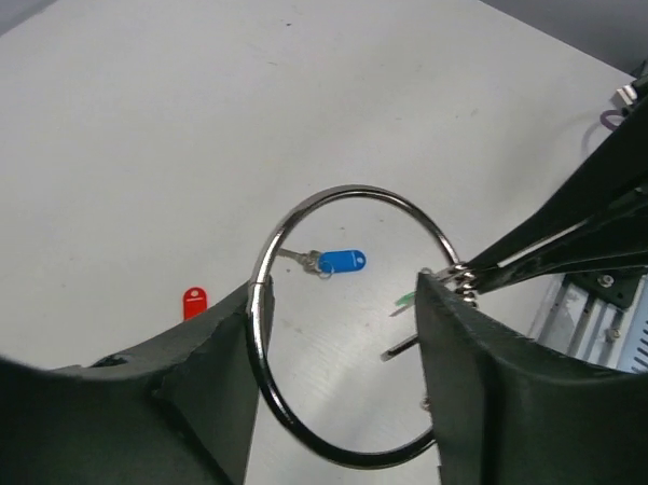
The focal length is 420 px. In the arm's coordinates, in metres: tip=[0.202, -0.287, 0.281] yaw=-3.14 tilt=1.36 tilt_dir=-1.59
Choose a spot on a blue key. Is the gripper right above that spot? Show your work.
Blue key: at (346, 261)
Spot straight below the gripper: (318, 383)
Error right in the picture ≈ 0.023 m
Error up in the picture ≈ 0.116 m
Picture right, in the arm's axes = (cos(yaw), sin(yaw)) = (cos(-3.14), sin(-3.14)) = (-1.000, -0.002)
Picture up, in the arm's axes = (-sin(yaw), cos(yaw)) = (0.002, -1.000)
Move = error right × picture right + error up × picture up = 0.023 × (-1.000, -0.002) + 0.116 × (0.002, -1.000) = (-0.023, -0.116) m
New position = tip + move = (0.202, -0.287) + (-0.023, -0.116) = (0.179, -0.403) m
Distance to move = √((-0.023)² + (-0.116)²) = 0.118 m
Lined up (within 0.02 m)? 0.118 ≥ 0.02, so no
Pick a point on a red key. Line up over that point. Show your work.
Red key: at (192, 295)
Spot straight below the gripper: (318, 383)
Error right in the picture ≈ -0.123 m
Error up in the picture ≈ 0.074 m
Picture right, in the arm's axes = (cos(yaw), sin(yaw)) = (cos(-3.14), sin(-3.14)) = (-1.000, -0.002)
Picture up, in the arm's axes = (-sin(yaw), cos(yaw)) = (0.002, -1.000)
Move = error right × picture right + error up × picture up = -0.123 × (-1.000, -0.002) + 0.074 × (0.002, -1.000) = (0.123, -0.074) m
New position = tip + move = (0.202, -0.287) + (0.123, -0.074) = (0.325, -0.361) m
Distance to move = √(0.123² + (-0.074)²) = 0.144 m
Lined up before moving (within 0.02 m)? 0.144 ≥ 0.02, so no
